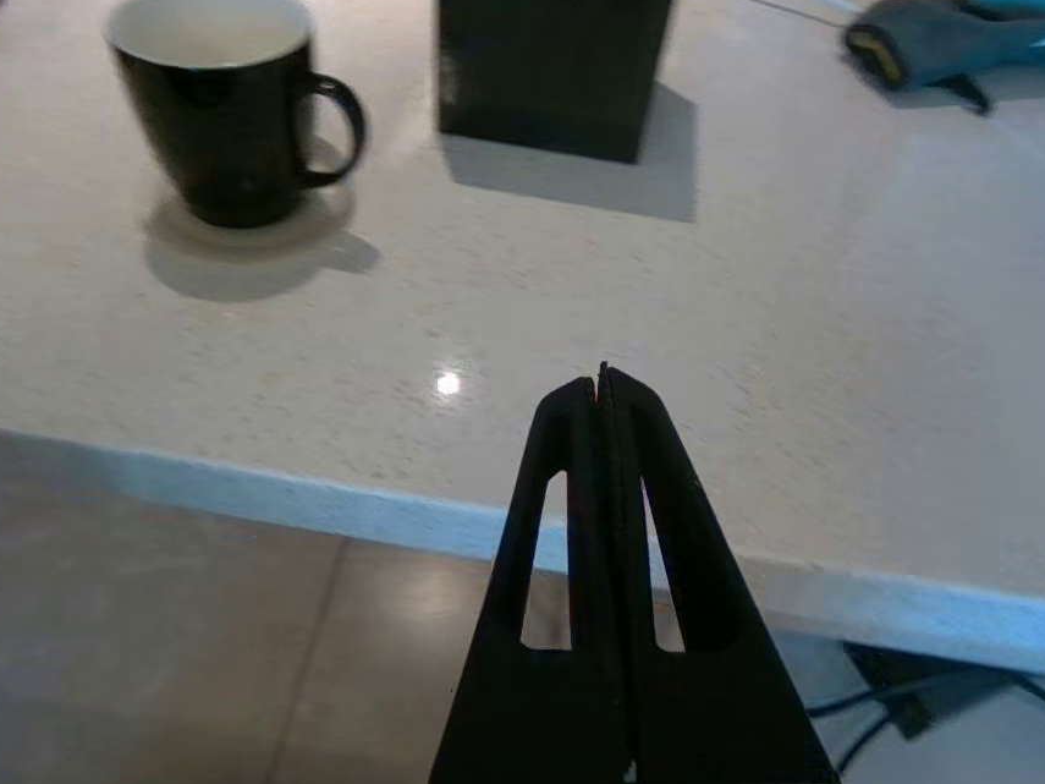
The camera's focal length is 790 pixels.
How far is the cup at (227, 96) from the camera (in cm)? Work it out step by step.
Physical size ≈ 9.1 cm
Opposite edges: (148, 141), (314, 47)
Size in the image = sqrt((314 - 148)^2 + (141 - 47)^2) = 191 px
Depth = focal length * physical size / size in the image = 790 * 9.1 / 191 = 37.6 cm
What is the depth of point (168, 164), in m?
0.38
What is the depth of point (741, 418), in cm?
35.3
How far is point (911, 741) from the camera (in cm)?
65.7
